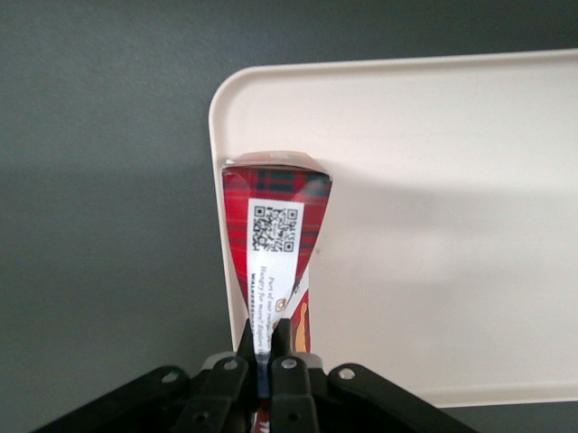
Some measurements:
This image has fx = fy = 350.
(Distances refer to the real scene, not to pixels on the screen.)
Determine the distance from the point at (109, 41) to the point at (284, 142).
Answer: It's about 133 mm.
So how much further back is the point at (77, 308) than the point at (109, 41), then?
Answer: Around 44 mm, I think.
Measure the straight-line distance from the point at (468, 313) to the point at (200, 316).
Answer: That's roughly 211 mm.
Is the point at (115, 229) nearer than 120 mm to the camera or not? Reply YES or NO.
Answer: NO
the depth at the point at (284, 142)?
Answer: Close to 243 mm.
Please estimate how far the point at (115, 229) lies from the point at (77, 308).
Answer: Just about 75 mm.
What distance separates the point at (200, 316) from the camera?
Answer: 276 mm or so.
